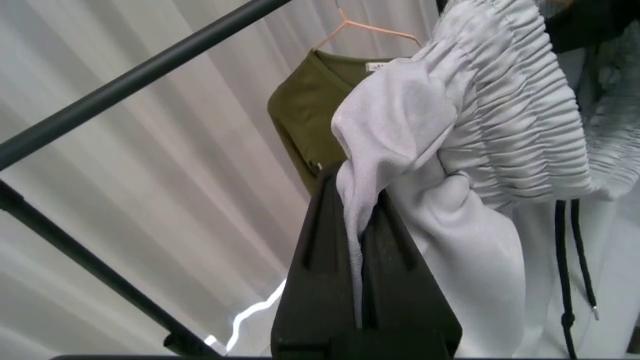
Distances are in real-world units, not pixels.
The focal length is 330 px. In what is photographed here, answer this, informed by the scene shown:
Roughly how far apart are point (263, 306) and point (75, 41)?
4.063 ft

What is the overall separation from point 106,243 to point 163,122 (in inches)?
18.64

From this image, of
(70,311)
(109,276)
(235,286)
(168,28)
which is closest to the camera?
(109,276)

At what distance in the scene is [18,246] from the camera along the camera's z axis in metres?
1.018

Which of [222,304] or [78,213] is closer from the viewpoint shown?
[78,213]

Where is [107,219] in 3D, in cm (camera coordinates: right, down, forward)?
(-72.4, 12.9, 110.7)

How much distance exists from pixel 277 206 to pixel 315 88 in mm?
851

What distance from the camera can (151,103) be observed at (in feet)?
3.396

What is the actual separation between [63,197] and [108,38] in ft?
1.698

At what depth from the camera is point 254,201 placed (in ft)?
4.336

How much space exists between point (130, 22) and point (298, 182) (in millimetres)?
789

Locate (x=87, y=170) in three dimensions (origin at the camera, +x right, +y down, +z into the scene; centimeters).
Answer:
(-74.1, -3.7, 103.3)

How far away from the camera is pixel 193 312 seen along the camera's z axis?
1.370 metres

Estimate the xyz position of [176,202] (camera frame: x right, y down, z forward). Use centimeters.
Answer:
(-52.0, 7.5, 119.1)

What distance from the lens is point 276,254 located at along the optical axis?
1451 millimetres

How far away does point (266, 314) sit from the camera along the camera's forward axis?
148.5 cm

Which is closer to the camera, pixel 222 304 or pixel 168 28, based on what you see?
pixel 168 28

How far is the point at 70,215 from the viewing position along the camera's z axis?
1042mm

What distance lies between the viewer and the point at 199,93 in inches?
42.55

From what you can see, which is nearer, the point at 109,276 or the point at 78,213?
the point at 109,276

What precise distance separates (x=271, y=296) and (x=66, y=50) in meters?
1.210

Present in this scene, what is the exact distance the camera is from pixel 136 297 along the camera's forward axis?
1.721 feet

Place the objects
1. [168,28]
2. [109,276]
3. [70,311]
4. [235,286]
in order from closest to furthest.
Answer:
1. [109,276]
2. [168,28]
3. [70,311]
4. [235,286]
